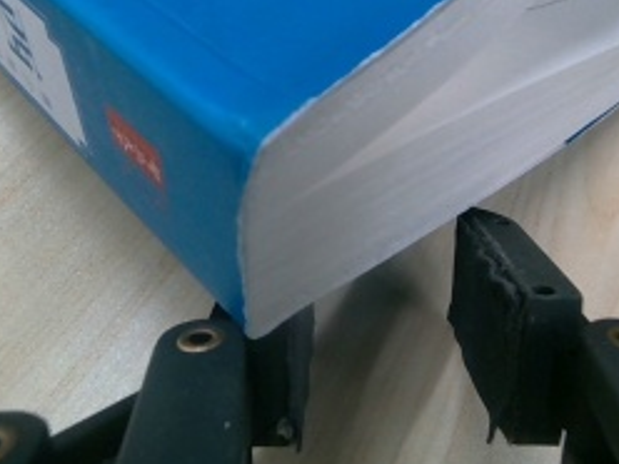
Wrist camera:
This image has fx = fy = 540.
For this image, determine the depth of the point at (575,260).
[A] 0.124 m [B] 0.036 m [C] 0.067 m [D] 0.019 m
[A] 0.124 m

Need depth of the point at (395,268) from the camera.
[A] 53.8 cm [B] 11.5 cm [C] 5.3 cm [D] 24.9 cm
[B] 11.5 cm

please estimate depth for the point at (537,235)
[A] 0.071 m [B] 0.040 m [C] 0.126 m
[C] 0.126 m

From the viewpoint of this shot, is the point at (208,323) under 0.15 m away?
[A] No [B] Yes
[B] Yes

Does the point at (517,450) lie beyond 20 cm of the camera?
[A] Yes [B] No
[B] No

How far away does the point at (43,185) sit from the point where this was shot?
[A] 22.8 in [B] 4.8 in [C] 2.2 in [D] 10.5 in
[B] 4.8 in

